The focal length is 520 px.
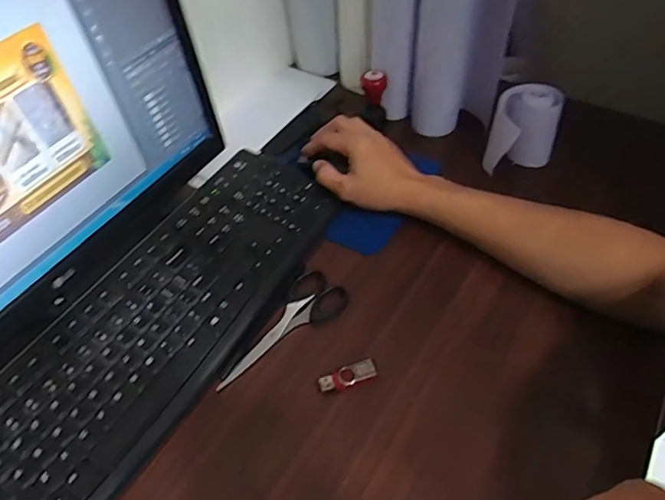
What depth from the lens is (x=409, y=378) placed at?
0.466 m

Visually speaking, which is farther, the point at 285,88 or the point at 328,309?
the point at 285,88

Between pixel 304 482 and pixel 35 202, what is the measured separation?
31.2cm

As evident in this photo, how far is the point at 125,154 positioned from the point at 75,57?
92 millimetres

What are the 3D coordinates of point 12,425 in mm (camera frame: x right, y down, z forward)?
(-263, 144, 425)

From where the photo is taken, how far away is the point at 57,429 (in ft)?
1.394

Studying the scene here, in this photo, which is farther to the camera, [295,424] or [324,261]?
[324,261]

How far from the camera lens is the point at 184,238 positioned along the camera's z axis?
546 mm

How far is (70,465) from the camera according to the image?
409 mm

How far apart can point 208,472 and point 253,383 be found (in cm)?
8.2

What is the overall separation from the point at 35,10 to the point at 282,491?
16.03 inches

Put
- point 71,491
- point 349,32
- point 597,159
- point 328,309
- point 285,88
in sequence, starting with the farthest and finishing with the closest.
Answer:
1. point 597,159
2. point 285,88
3. point 349,32
4. point 328,309
5. point 71,491

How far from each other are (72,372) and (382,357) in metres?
0.276

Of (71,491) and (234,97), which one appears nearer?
(71,491)

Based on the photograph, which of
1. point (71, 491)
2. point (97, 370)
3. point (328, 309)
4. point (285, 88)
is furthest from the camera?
point (285, 88)

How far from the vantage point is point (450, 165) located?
71.7cm

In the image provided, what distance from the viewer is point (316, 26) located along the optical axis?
2.428 ft

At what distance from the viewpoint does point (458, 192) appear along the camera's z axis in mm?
542

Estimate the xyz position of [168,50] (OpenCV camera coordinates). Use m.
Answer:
(-0.149, -0.181, 0.469)

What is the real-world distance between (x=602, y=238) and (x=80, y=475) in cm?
48.6

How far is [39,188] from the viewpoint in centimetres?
40.5

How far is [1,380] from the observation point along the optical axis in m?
0.448

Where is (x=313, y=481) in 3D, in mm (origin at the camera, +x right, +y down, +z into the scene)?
(-16, 191, 428)
